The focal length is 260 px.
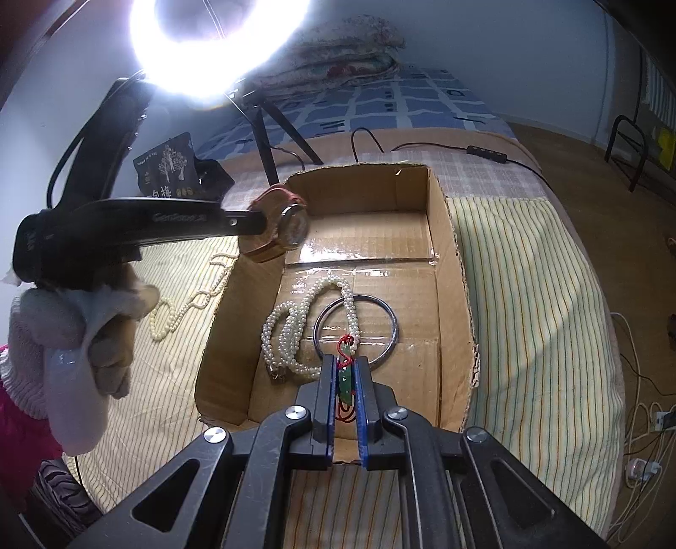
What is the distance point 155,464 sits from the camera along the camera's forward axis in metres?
0.179

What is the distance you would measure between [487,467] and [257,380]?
0.196 metres

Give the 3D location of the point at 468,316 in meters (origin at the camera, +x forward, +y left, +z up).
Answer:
(0.141, -0.076, -0.013)

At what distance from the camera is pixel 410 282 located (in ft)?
0.760

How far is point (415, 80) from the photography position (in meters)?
0.756

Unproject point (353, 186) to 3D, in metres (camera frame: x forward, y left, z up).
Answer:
(0.271, -0.014, 0.120)

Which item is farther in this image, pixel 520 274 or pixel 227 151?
pixel 227 151

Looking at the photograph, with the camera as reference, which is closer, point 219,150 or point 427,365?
point 427,365

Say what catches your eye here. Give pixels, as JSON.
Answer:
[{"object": "bangle", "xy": [393, 320]}]

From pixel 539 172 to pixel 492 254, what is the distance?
263mm

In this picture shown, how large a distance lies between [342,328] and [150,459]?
0.261 meters

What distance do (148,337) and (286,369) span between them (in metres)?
0.222

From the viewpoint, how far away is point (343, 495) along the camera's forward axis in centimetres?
14.9

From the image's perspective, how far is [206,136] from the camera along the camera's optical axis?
0.801 m

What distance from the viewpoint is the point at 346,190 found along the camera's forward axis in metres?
0.277

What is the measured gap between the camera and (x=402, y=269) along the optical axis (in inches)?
9.48

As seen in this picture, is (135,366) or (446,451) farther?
(135,366)

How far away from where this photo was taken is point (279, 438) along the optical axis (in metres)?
0.063
